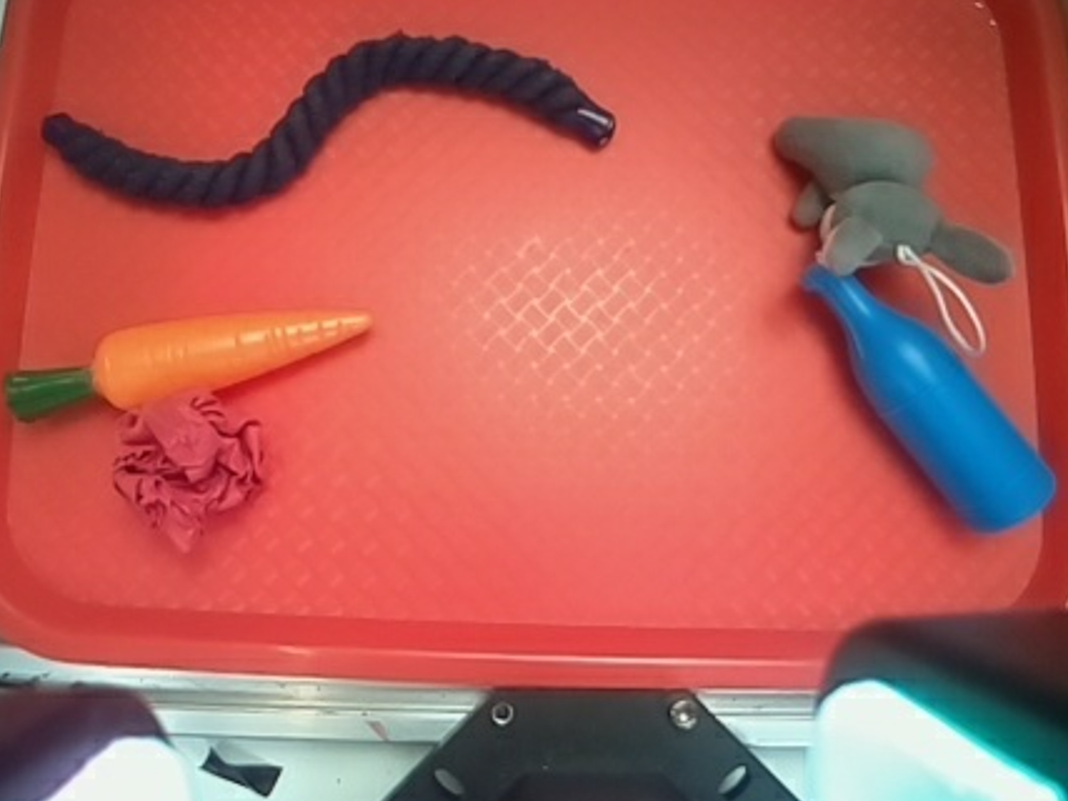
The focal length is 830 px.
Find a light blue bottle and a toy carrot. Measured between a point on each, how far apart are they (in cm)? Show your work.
Light blue bottle: at (934, 406), depth ≈ 27.7 cm
Toy carrot: at (201, 359), depth ≈ 27.2 cm
Gap across the image ≈ 24.8 cm
Depth gap = 27.7 - 27.2 = 0.5 cm
Straight-line distance = √(gap across the image² + depth gap²) = √(24.8² + 0.5²) = 24.8 cm
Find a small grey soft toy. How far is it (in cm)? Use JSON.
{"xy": [876, 191], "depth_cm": 27.9}
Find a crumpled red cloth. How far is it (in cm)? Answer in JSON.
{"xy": [186, 474], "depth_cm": 26.1}
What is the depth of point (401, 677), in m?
0.269
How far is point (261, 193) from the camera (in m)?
0.299
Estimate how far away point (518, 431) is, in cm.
29.5
